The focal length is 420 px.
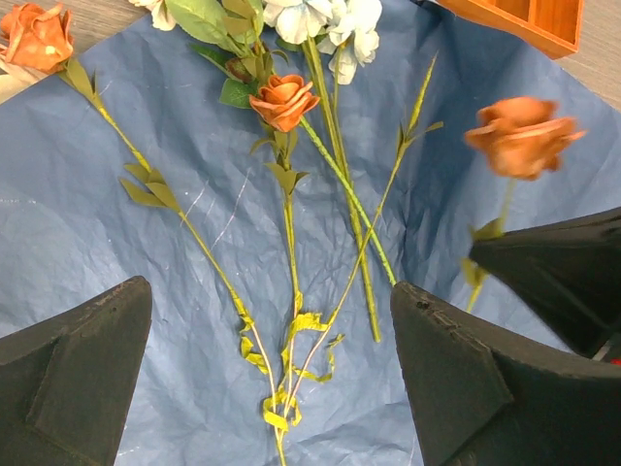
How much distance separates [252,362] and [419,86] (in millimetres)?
317

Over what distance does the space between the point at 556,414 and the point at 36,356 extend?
0.088m

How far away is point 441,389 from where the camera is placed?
105 millimetres

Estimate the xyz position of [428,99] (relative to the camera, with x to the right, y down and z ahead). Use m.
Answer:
(0.118, -0.134, 0.433)

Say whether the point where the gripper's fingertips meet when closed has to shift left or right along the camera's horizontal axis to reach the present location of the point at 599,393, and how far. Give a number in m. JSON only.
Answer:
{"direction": "right", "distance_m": 0.051}

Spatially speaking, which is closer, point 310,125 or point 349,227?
point 310,125

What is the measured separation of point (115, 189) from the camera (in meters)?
0.294

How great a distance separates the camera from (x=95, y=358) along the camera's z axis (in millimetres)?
98

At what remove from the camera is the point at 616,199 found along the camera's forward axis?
350 millimetres

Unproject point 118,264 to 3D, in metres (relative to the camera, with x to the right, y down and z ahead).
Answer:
(-0.138, 0.023, 0.290)

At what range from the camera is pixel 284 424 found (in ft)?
1.256

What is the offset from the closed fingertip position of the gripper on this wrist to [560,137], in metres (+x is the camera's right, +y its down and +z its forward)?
(0.134, -0.064, 0.061)

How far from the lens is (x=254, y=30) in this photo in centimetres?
32.2

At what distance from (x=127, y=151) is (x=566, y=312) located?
295mm

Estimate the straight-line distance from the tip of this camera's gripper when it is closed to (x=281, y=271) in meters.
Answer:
0.235

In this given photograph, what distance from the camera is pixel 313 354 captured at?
404mm

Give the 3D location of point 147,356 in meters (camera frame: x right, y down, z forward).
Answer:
(-0.124, 0.094, 0.307)

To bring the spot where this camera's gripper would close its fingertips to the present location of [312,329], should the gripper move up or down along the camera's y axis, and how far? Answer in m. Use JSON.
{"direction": "down", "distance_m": 0.074}

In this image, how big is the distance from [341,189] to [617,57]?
0.520m

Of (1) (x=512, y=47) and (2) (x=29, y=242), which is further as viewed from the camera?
(1) (x=512, y=47)

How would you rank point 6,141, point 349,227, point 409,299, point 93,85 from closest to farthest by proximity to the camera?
point 409,299 → point 6,141 → point 93,85 → point 349,227

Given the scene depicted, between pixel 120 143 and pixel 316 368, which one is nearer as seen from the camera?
pixel 120 143

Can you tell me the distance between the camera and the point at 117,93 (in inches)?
11.75

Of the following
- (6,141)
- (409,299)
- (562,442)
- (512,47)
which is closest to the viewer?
(562,442)

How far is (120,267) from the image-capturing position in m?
0.291

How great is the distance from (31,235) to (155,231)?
0.274 ft

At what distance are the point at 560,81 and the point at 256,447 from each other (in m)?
0.391
